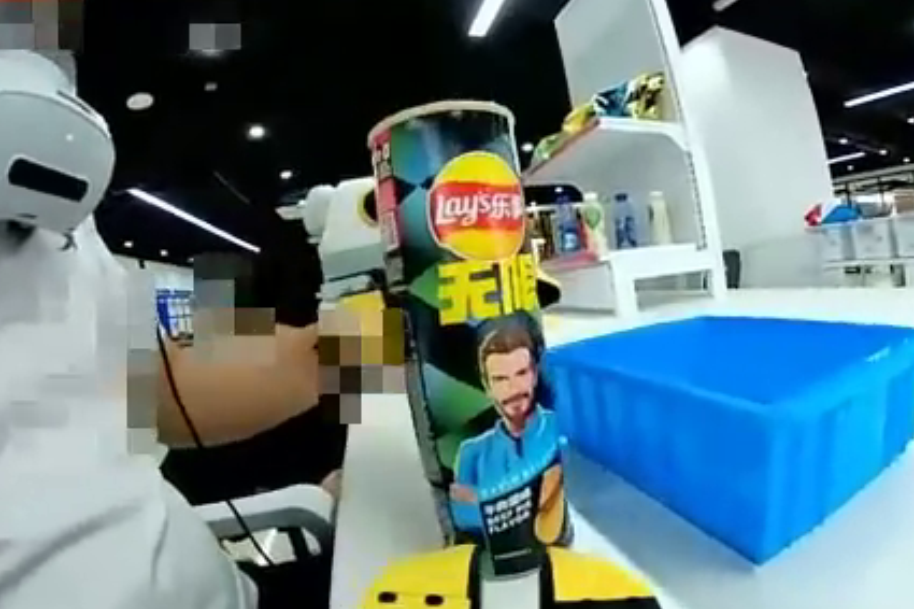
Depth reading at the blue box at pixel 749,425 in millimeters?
149 mm
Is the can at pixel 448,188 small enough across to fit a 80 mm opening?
Yes
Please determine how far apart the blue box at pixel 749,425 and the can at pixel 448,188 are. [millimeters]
144 mm
